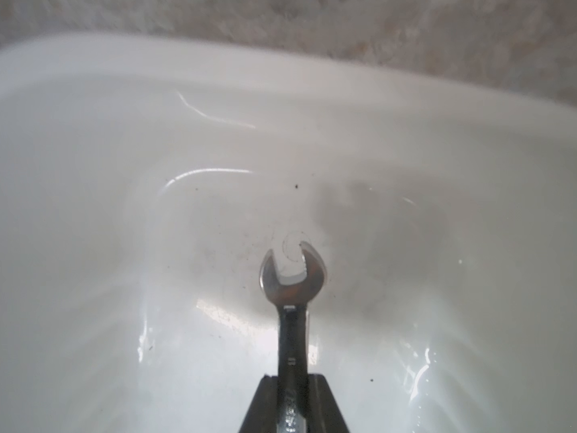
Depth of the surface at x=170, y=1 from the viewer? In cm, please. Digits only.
10.5
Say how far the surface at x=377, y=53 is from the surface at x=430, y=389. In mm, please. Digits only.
139
